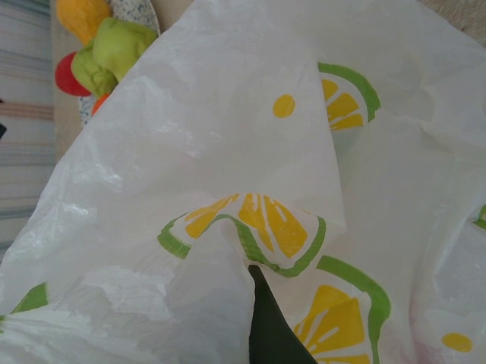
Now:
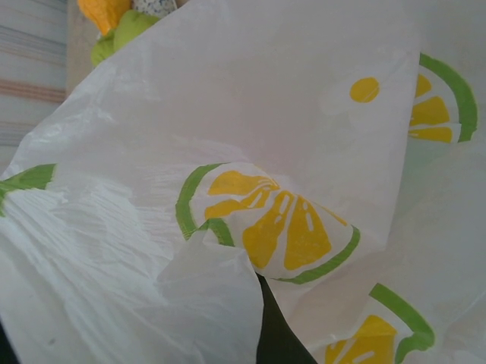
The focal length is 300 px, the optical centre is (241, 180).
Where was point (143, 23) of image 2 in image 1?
[120, 30]
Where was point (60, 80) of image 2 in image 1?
[48, 96]
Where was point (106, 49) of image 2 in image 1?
[87, 58]
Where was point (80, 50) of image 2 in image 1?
hidden
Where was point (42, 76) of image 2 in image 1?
[30, 94]
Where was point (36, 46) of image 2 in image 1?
[21, 64]
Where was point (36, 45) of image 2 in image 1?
[21, 63]
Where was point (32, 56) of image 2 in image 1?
[17, 74]
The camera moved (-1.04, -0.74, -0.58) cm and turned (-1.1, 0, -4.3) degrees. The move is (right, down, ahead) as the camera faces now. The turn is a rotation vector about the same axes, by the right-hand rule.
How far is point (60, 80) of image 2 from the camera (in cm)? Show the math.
Match in image 1: (48, 96)
Lens distortion: small
With the camera's turn undone = (48, 96) rotated by (1.1, 0, 4.3) degrees = (54, 75)
Parallax in x = 54 − 60 = -6 px, too small to triangulate
Depth by eye ≈ 68.4 cm
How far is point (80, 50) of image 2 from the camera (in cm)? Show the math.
Match in image 1: hidden, so can't triangulate
Depth by eye ≈ 58.8 cm
